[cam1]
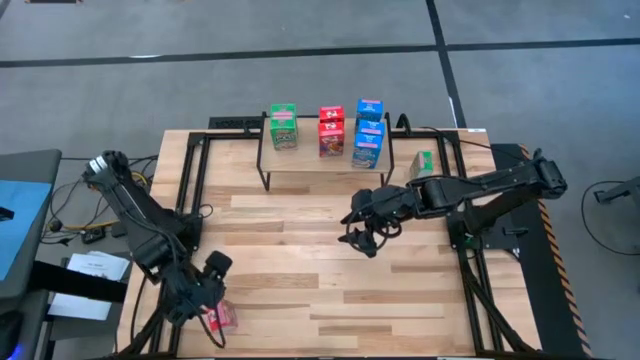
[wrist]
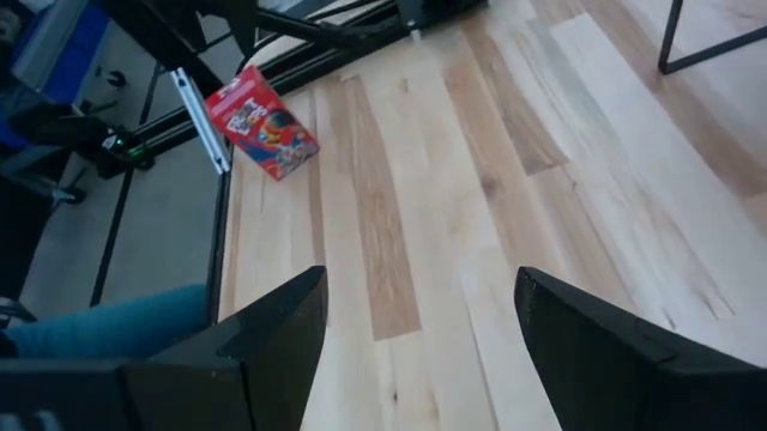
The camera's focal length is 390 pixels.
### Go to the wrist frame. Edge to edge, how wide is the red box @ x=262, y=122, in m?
0.071 m

